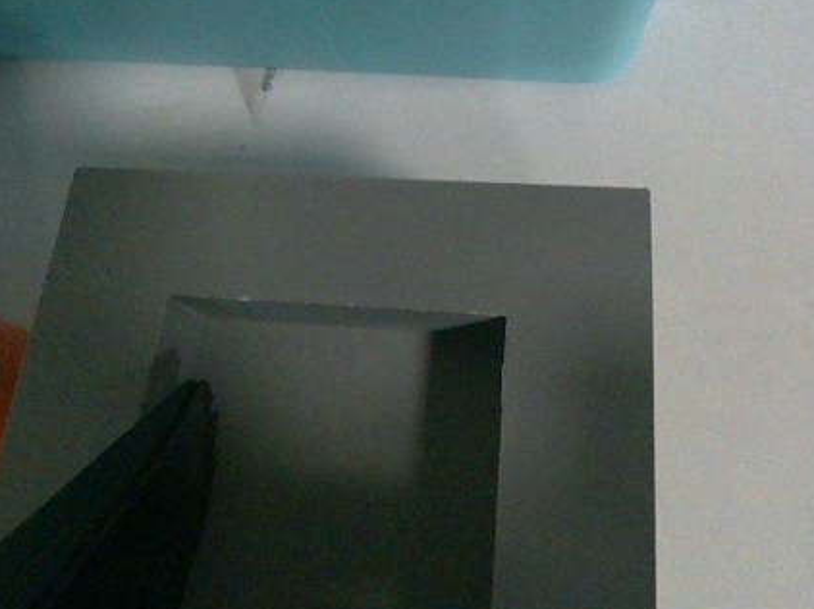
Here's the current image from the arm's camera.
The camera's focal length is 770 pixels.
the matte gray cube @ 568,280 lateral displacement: right by 1cm
